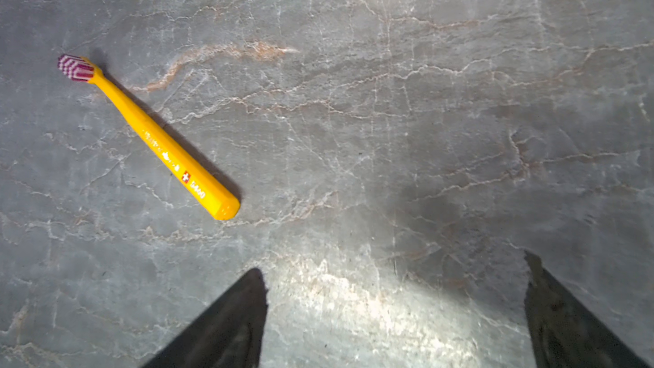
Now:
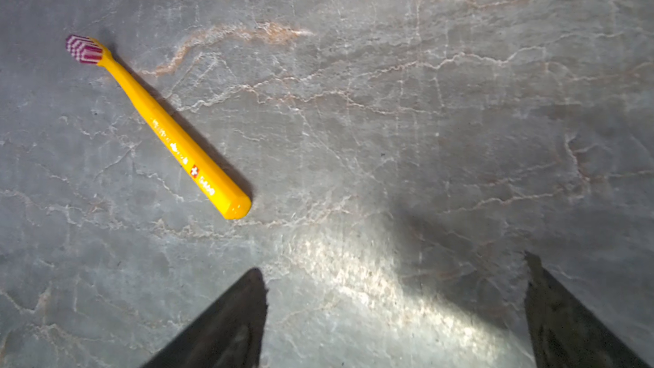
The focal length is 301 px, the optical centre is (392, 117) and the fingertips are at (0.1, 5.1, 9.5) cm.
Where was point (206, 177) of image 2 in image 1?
[197, 182]
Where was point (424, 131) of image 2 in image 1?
[395, 132]
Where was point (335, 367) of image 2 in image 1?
[319, 350]
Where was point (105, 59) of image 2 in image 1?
[96, 77]
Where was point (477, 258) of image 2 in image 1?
[441, 237]
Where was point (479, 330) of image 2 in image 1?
[445, 300]
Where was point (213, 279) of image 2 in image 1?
[202, 279]
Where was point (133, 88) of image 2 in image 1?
[124, 103]
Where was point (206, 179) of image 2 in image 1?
[197, 183]
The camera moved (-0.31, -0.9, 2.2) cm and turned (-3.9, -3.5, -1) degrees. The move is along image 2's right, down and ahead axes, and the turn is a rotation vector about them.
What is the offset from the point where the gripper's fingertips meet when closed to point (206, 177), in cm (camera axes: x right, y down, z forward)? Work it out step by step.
In image 1: (197, 182)
Lens distortion: small
Corrected for the turn = (197, 182) rotated by (3.9, 3.5, 1) degrees = (223, 156)
Parallax in y = 156 - 177 = -21 px
Pixels from centre = 156 - 117 = 39 px
Depth = (focal length × move down - pixels from centre × move ahead) / parallax = (301 × (-0.9) - 39 × 2.2) / (-21) = (-270.9 - 85.8) / (-21) = -356.7 / (-21) = 17.0 cm
Right of the camera ≈ -10.5 cm
Down from the camera ≈ 3.2 cm
From the fingertips = (right, down, depth) - fingertips = (-10.5, 3.2, 17.0) - (0.1, 5.1, 9.5) = (-10.6, -1.9, 7.5) cm
Between the fingers? no
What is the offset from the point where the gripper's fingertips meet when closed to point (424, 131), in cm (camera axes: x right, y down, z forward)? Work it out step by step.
In image 1: (395, 132)
Lens distortion: small
Corrected for the turn = (395, 132) rotated by (3.9, 3.5, 1) degrees = (413, 112)
Parallax in y = 112 - 131 = -19 px
Pixels from centre = 112 - 117 = -5 px
Depth = (focal length × move down - pixels from centre × move ahead) / parallax = (301 × (-0.9) - (-5) × 2.2) / (-19) = (-270.9 - (-11)) / (-19) = -259.9 / (-19) = 13.7 cm
Right of the camera = (x - centre x) × depth / focal length = (424 - 392) × 13.7 / 301 = 1.5 cm
Down from the camera = (y - centre y) × depth / focal length = (131 - 117) × 13.7 / 301 = 0.6 cm
From the fingertips = (right, down, depth) - fingertips = (1.5, 0.6, 13.7) - (0.1, 5.1, 9.5) = (1.4, -4.5, 4.2) cm
Between the fingers? no
